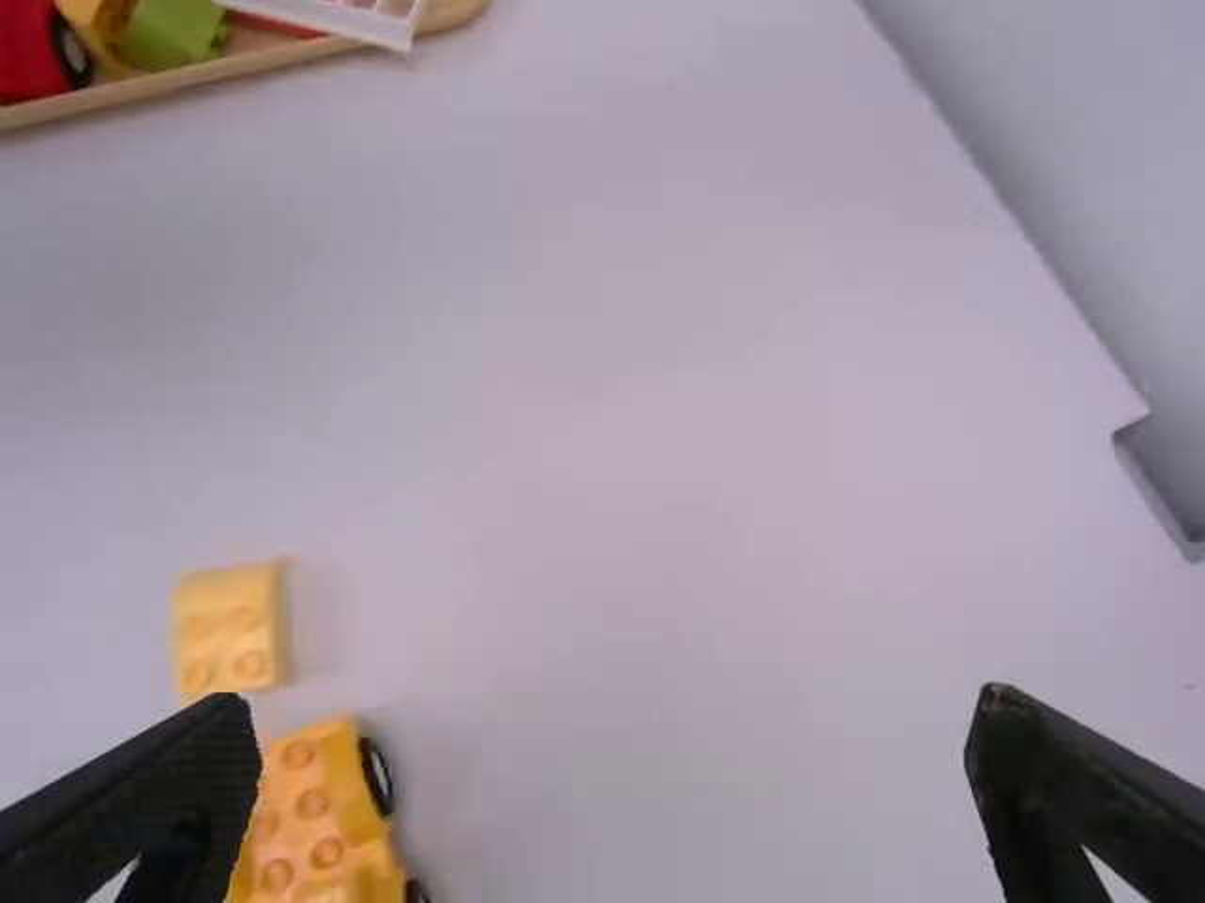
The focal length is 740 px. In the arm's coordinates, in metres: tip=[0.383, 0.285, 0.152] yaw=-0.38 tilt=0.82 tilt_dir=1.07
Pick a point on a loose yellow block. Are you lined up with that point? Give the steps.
Loose yellow block: at (228, 627)
Spot straight below the gripper: (549, 736)
Error right in the image: about -0.110 m
Error up in the image: about 0.035 m
Image right, in the arm's axes = (cos(yaw), sin(yaw)) = (cos(-0.38), sin(-0.38)) = (0.929, -0.371)
Image up, in the arm's axes = (-sin(yaw), cos(yaw)) = (0.371, 0.929)
Move = error right * image right + error up * image up = -0.110 * (0.929, -0.371) + 0.035 * (0.371, 0.929) = (-0.089, 0.073) m
Target = tip + move = (0.383, 0.285) + (-0.089, 0.073) = (0.294, 0.358) m
Length of the move = sqrt((-0.089)^2 + 0.073^2) = 0.115 m
Lined up (within 0.02 m)? 0.115 >= 0.02, so no
